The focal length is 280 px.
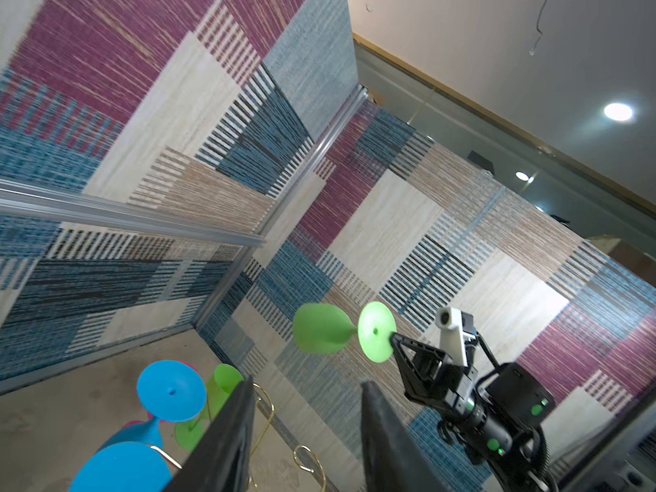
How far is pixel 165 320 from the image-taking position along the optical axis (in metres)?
0.83

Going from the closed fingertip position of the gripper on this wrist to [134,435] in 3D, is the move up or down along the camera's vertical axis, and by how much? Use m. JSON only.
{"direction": "down", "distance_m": 0.151}

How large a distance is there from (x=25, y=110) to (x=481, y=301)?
95.6 centimetres

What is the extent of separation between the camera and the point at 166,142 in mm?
452

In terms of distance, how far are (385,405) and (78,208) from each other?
46.2 cm

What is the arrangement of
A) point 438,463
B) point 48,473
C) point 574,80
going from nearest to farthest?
point 48,473, point 438,463, point 574,80

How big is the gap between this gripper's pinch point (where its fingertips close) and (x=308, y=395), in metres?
0.90

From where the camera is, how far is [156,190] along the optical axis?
0.50m

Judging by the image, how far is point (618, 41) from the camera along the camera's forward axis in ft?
4.80

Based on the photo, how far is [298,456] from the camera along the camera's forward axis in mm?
867

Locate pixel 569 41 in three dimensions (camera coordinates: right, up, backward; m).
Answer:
(1.319, 1.052, -1.590)

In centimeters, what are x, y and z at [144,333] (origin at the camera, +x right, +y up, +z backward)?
(-54.3, -24.1, -77.5)

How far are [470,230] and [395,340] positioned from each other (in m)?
0.52

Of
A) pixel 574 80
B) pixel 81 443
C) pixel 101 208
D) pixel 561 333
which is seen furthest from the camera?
pixel 574 80

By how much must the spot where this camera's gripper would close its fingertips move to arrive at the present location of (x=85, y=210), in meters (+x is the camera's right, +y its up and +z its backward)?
(-0.337, 0.095, -0.268)

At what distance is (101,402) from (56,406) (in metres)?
0.08

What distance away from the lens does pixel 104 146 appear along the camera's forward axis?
37.8 cm

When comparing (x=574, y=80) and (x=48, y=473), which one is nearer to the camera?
(x=48, y=473)

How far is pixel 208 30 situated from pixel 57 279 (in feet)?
1.56

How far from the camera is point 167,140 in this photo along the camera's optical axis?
0.45m

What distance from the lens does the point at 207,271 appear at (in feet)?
2.81

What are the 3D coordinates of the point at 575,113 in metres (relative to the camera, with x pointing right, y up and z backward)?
(1.636, 0.828, -1.943)

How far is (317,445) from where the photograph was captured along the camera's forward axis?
88.0cm

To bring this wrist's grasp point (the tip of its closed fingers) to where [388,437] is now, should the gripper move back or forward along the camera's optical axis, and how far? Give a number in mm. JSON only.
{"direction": "back", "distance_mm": 22}

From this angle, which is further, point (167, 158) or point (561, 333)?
point (561, 333)

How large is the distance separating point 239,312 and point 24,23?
84.2 centimetres

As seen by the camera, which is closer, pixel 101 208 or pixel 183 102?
pixel 101 208
